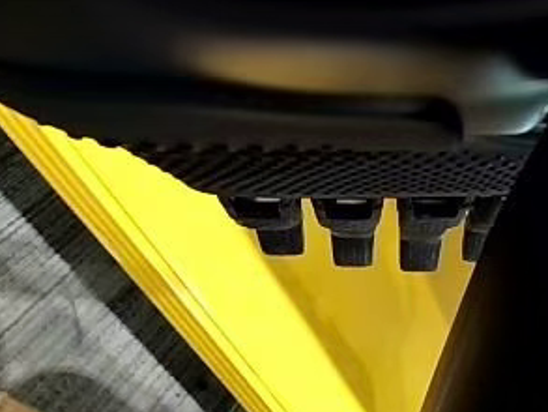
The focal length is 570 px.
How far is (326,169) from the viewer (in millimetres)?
83

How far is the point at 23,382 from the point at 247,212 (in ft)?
1.74

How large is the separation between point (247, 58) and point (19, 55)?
0.069 feet

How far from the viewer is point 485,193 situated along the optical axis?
0.09 metres

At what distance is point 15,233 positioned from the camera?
1.924ft

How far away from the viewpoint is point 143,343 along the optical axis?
0.65 m

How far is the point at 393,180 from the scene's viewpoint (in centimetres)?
8.5

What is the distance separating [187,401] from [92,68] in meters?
0.67

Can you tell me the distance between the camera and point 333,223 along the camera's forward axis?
0.456ft

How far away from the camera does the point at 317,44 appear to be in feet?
0.18

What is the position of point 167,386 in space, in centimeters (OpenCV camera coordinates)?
(-12.2, 20.8, 66.1)

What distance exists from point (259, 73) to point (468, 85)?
0.80 inches

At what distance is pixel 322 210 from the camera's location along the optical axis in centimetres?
13.6

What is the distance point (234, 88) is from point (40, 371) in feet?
1.92

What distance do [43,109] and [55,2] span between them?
0.01 m

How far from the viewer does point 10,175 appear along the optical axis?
0.59 meters

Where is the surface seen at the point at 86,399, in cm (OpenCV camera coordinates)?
(-18.9, 19.9, 59.9)

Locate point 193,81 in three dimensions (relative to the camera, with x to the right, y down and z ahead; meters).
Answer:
(-0.007, -0.012, 0.061)
